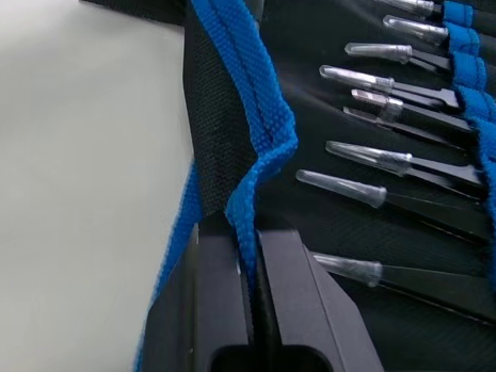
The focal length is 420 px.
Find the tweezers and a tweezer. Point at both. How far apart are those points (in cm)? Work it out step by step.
Tweezers: pixel (442, 99), depth ≈ 14.3 cm
Tweezer: pixel (467, 224), depth ≈ 11.6 cm
Gap across the image ≈ 4.2 cm
Depth gap = 14.3 - 11.6 = 2.7 cm
Total distance = √(gap across the image² + depth gap²) = √(4.2² + 2.7²) = 5.0 cm
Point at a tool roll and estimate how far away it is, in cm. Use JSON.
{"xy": [361, 89], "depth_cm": 14.6}
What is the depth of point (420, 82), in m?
0.150
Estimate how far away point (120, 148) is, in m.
0.122
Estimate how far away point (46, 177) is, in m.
0.115
